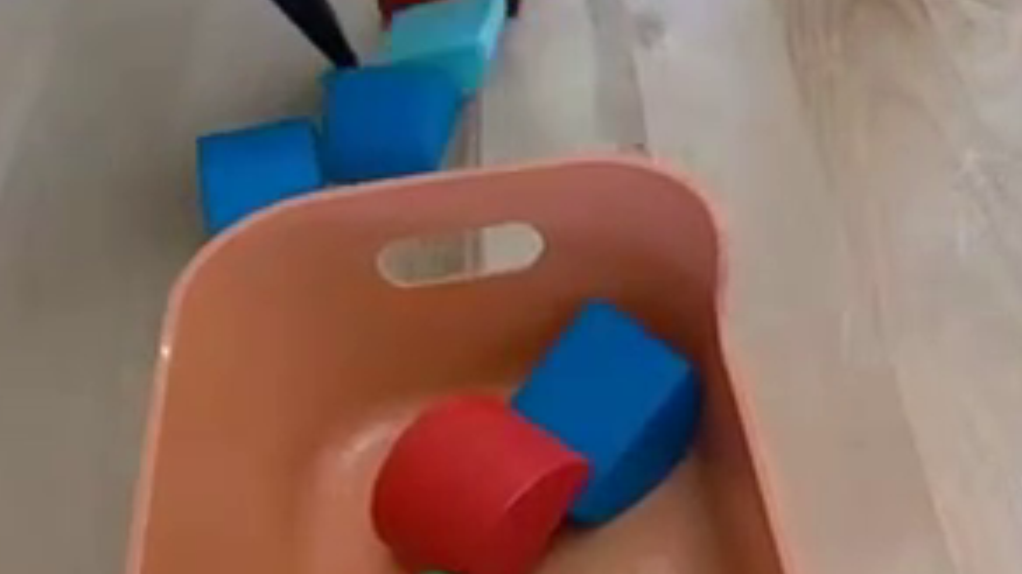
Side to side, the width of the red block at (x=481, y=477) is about 35 millimeters.
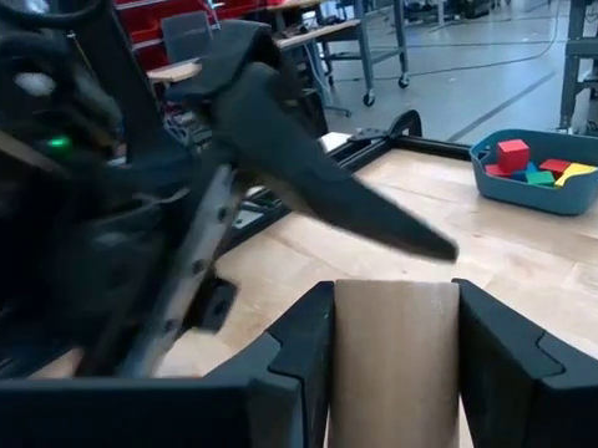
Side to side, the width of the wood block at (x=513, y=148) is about 37 millimeters.
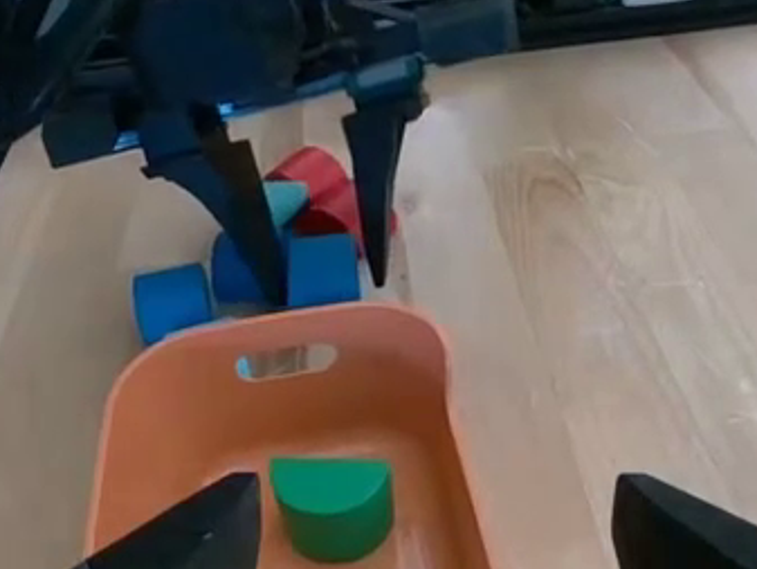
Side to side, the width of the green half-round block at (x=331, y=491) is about 35 millimeters.
